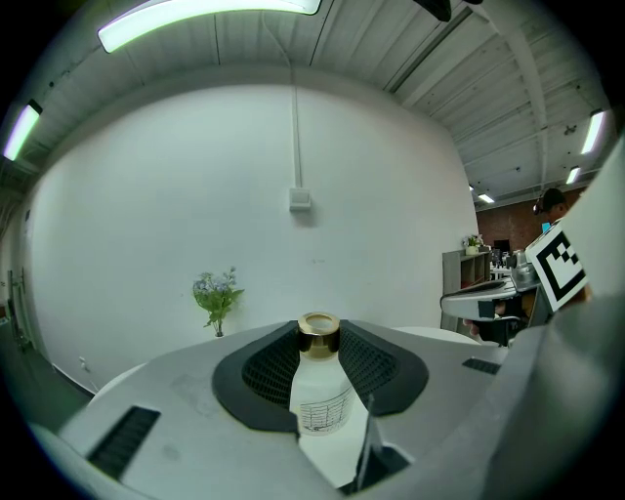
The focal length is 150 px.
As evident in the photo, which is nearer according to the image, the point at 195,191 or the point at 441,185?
the point at 195,191

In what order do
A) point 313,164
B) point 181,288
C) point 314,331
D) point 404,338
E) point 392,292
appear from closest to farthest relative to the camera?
1. point 404,338
2. point 314,331
3. point 181,288
4. point 313,164
5. point 392,292

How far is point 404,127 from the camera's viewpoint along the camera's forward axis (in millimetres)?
853

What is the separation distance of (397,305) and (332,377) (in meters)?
0.551

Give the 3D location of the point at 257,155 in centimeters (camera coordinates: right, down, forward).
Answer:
(-25.4, -41.5, 56.1)

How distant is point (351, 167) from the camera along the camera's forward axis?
26.68 inches

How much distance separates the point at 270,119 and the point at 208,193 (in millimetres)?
485

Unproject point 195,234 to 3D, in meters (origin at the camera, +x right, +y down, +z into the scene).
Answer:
(-0.466, -0.059, 0.483)

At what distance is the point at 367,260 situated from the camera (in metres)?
0.669

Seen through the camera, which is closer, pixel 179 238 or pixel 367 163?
pixel 179 238

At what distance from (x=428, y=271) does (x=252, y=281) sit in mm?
982

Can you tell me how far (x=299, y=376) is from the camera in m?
0.334

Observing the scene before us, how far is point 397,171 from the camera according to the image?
2.524 ft

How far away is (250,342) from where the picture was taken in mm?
68

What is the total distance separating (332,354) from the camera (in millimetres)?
99

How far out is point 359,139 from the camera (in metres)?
0.711

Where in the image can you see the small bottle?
(318, 395)

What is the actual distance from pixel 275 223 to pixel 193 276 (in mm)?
390
